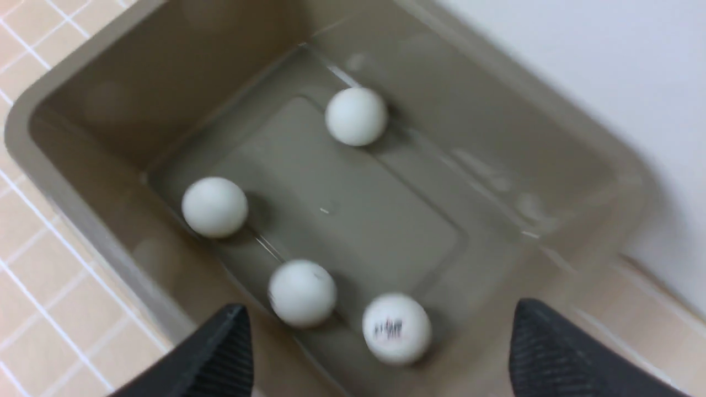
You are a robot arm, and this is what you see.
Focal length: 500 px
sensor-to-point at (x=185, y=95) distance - 35.1 cm
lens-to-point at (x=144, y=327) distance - 32.9 cm
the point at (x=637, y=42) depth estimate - 21.2 cm
